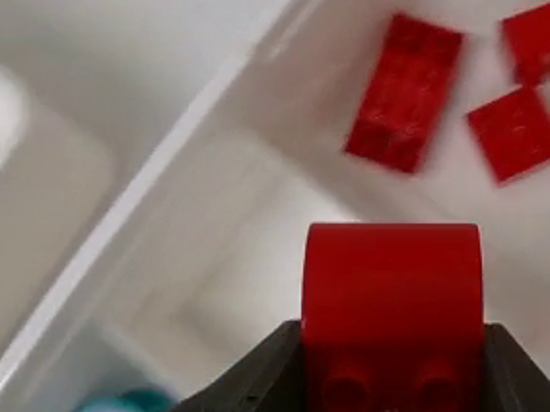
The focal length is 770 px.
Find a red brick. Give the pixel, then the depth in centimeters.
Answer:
(391, 368), 13.0 centimeters

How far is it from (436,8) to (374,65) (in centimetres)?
3.7

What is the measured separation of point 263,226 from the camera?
335 mm

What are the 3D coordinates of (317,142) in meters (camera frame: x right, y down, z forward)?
(0.019, -0.027, 0.330)

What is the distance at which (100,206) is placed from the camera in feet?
1.165

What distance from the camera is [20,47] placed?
0.379 metres

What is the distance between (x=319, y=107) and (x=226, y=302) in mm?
93

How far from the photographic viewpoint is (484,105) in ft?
0.985

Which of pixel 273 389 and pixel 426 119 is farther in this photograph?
pixel 426 119

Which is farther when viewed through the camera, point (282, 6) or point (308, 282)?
point (282, 6)

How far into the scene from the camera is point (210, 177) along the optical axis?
0.916 ft

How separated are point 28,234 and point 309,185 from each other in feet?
0.381

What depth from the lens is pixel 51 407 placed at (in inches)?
11.67

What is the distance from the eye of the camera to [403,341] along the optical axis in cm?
12.9

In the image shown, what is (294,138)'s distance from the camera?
12.69 inches

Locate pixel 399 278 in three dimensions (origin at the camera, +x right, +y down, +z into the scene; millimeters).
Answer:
(22, 13, 131)

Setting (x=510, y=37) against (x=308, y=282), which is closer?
(x=308, y=282)

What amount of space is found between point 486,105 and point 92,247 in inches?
6.20
